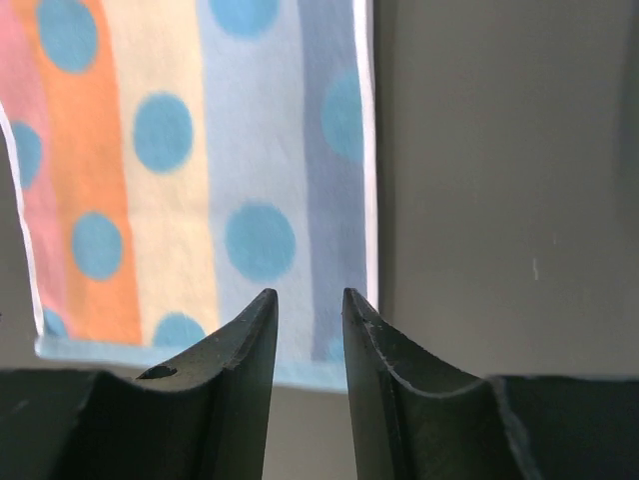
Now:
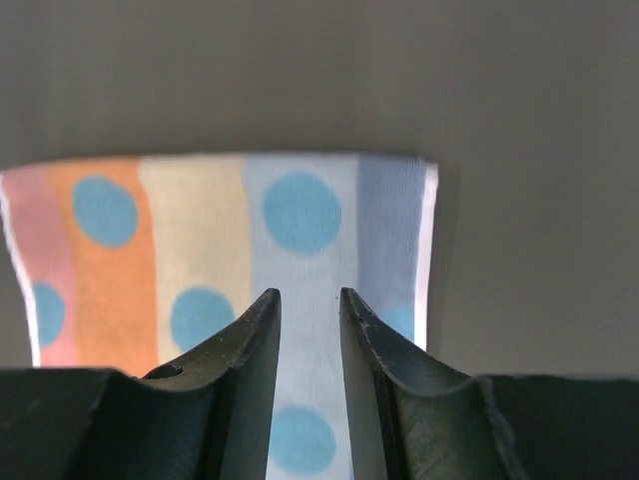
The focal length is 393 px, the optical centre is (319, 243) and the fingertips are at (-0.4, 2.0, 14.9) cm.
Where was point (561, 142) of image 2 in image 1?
out of view
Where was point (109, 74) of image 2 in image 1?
out of view
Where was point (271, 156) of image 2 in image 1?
out of view
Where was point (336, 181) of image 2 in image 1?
out of view
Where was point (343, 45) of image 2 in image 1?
out of view
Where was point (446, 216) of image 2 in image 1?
out of view
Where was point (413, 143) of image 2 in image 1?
out of view
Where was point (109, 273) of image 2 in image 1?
[77, 100]
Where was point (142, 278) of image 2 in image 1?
[106, 99]
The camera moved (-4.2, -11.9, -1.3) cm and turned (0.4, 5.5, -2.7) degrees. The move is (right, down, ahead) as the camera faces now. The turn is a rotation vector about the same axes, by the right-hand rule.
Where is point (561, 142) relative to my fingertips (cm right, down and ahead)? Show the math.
Same point in image 1: out of view, so can't triangulate
Depth: about 18.5 cm
Right of the camera: about 11.6 cm
Down from the camera: about -4.8 cm
From the fingertips = (right, down, depth) - fingertips = (11.6, -4.8, 18.5) - (-0.4, 2.0, 14.9) = (12.0, -6.8, 3.6) cm
Between the fingers? no
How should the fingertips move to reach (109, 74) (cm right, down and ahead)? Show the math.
Same point in image 1: out of view, so can't triangulate
Depth: about 23.2 cm
Right of the camera: about -12.6 cm
Down from the camera: about -10.1 cm
From the fingertips = (right, down, depth) - fingertips = (-12.6, -10.1, 23.2) - (-0.4, 2.0, 14.9) = (-12.2, -12.1, 8.3) cm
Between the fingers? no
